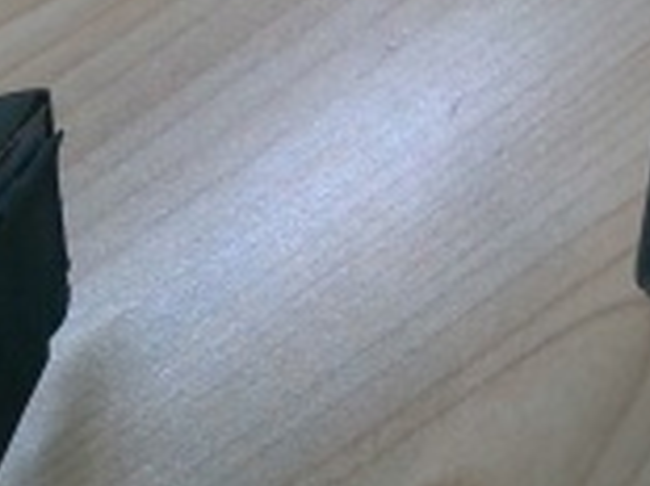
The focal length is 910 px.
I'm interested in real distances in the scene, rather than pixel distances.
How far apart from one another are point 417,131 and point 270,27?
1.20 inches

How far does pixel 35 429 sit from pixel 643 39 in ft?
0.382

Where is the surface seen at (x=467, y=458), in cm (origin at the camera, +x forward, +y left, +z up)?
(12.2, -1.9, -2.8)

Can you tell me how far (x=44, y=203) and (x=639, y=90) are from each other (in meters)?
0.102

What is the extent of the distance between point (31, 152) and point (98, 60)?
55 mm

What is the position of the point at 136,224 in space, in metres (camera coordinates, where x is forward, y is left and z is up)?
(0.131, 0.027, 0.003)

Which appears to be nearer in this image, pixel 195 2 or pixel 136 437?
pixel 136 437

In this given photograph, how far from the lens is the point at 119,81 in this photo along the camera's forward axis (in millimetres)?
141

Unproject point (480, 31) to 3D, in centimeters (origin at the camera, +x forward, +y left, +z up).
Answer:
(15.3, -2.6, 3.6)

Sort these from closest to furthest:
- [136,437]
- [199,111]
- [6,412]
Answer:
[6,412] < [136,437] < [199,111]

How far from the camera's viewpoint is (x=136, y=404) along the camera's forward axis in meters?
0.120

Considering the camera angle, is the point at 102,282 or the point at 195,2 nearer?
the point at 102,282

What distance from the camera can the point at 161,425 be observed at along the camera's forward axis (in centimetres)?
12.0

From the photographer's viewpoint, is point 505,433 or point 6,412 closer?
point 6,412

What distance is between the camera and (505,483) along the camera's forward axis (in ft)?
0.399

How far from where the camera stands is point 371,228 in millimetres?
135

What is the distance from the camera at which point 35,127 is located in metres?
0.093

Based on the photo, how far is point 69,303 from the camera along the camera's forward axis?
125 mm

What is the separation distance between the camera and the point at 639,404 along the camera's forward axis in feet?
0.420

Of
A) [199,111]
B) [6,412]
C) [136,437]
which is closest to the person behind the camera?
[6,412]

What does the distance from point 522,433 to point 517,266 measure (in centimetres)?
2.5

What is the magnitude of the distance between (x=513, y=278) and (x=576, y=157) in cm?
2.5

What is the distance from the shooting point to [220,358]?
0.124 metres
